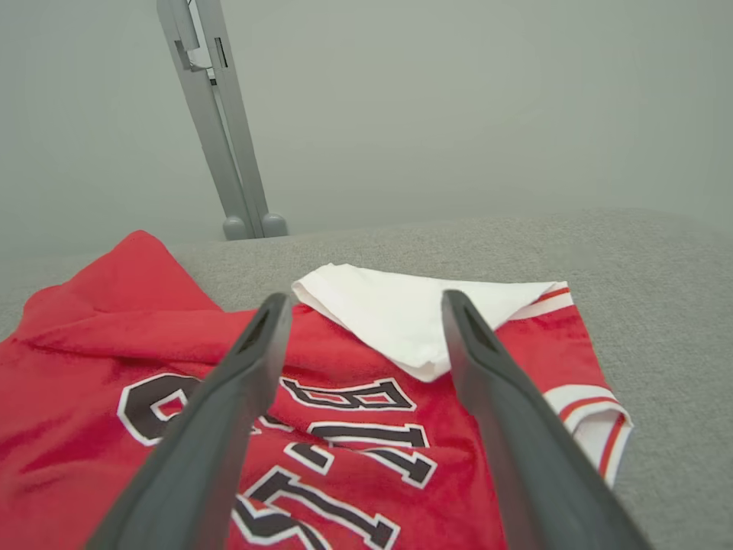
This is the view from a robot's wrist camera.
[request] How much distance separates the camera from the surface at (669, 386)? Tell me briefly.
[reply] 8.2 in or so.
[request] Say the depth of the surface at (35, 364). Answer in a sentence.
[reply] The surface at (35, 364) sits about 8.3 in away.
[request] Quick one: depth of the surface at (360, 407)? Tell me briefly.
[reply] Approximately 7.4 in.
